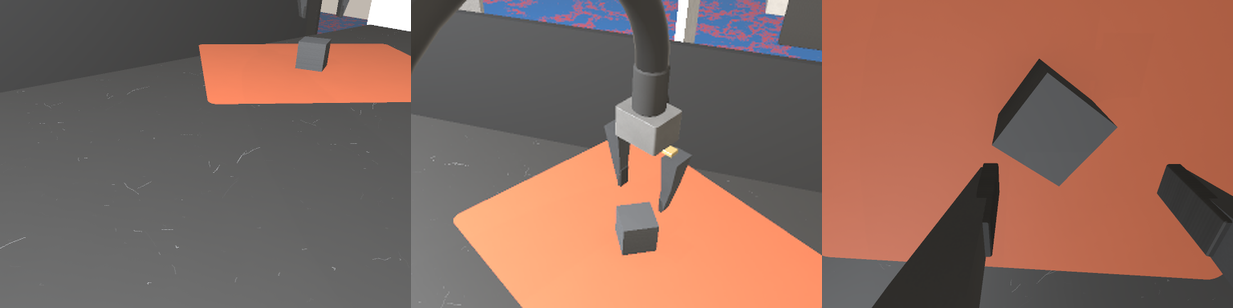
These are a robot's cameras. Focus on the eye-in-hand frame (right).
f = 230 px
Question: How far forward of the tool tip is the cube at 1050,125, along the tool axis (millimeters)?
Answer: 48mm

